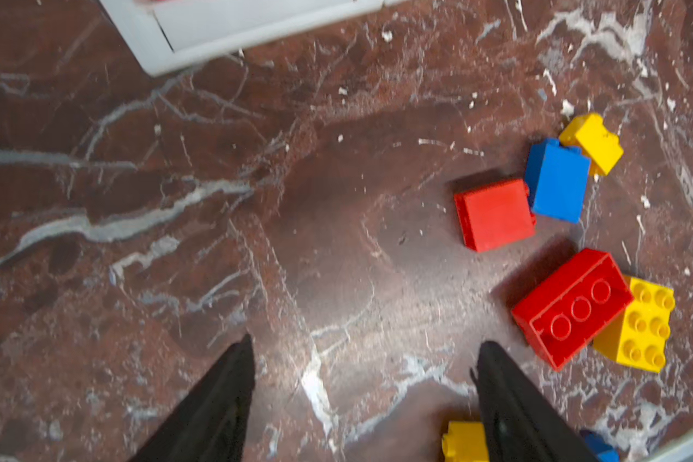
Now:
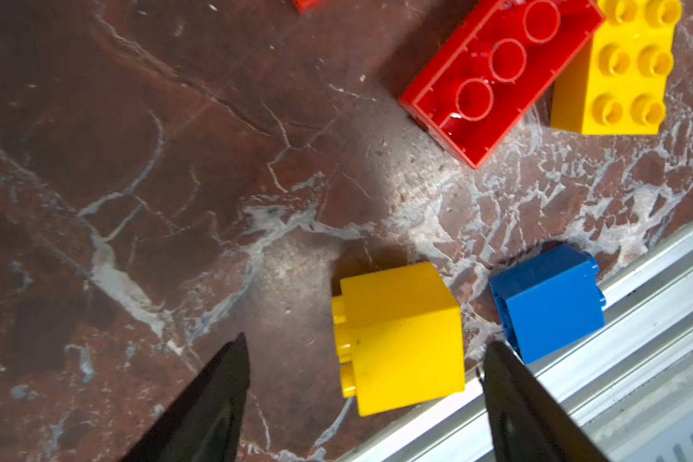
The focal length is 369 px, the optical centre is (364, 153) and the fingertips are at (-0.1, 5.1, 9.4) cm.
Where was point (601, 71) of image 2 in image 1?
[629, 326]
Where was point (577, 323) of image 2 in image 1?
out of view
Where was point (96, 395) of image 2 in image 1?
out of view
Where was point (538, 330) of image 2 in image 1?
out of view
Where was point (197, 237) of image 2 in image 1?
[372, 368]
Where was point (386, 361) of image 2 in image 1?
out of view
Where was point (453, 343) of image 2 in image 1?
out of view
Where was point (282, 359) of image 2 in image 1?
out of view
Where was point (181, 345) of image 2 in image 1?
[337, 445]
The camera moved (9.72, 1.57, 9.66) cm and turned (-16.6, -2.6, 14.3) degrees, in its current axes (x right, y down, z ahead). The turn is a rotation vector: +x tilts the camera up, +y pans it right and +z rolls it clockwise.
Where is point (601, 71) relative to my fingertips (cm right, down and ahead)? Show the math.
In image 1: (629, 326)
Lens distortion: small, but non-square pixels can throw off triangulation
Depth ≈ 12.9 cm
Right of the camera ≈ 8.3 cm
Down from the camera ≈ -2.7 cm
Offset = (right, down, depth) − fingertips = (8.3, -2.7, 12.9) − (-0.1, 5.1, 9.4) = (8.4, -7.8, 3.5) cm
Between the fingers? no
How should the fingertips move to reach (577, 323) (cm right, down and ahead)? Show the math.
In image 1: out of view, so can't triangulate
Depth ≈ 15.3 cm
Right of the camera ≈ 8.9 cm
Down from the camera ≈ 6.6 cm
Offset = (right, down, depth) − fingertips = (8.9, 6.6, 15.3) − (-0.1, 5.1, 9.4) = (9.0, 1.5, 5.9) cm
Between the fingers? no
